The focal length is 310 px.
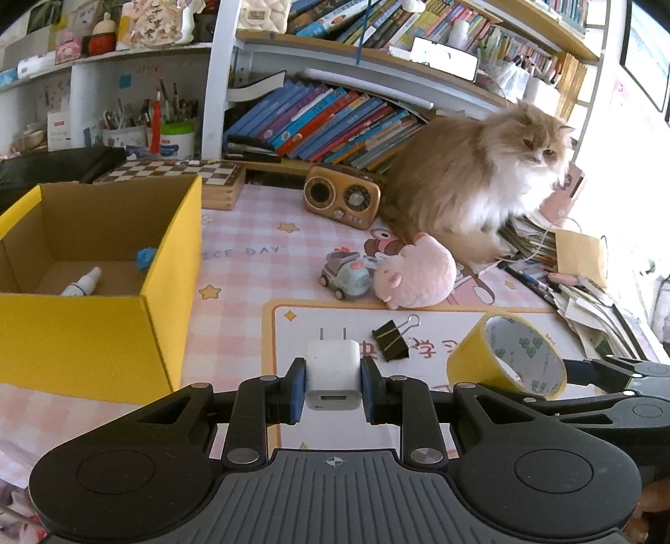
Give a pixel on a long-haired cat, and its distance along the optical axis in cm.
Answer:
(473,184), 49.1 cm

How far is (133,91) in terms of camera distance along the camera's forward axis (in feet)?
2.090

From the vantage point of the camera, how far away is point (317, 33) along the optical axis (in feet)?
1.631

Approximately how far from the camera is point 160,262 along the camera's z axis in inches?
7.04

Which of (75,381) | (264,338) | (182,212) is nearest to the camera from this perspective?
(75,381)

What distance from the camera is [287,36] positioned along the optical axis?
0.445 meters

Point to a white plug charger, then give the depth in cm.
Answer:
[333,373], 12.5 cm

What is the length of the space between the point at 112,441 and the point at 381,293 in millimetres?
329

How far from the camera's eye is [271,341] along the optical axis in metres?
0.299

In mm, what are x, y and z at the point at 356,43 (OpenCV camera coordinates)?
(44, -534, 524)

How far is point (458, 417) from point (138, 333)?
0.175 m

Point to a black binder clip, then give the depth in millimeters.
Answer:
(392, 341), 313 millimeters

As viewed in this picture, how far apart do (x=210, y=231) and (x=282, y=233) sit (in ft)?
0.364

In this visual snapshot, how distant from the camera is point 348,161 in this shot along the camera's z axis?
707mm

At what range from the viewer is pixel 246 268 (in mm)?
383

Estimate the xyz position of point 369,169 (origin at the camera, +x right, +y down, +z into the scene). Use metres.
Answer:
(0.080, -0.289, 0.714)

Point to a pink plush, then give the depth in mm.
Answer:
(415, 276), 350 mm

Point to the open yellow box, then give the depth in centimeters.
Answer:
(101,327), 15.0 centimeters

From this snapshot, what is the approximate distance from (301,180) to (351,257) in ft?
1.196

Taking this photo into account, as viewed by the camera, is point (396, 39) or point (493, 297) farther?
point (396, 39)

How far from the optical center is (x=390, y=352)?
1.010ft

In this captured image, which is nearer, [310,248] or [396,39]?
[310,248]

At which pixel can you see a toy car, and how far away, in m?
[346, 278], 0.358 m
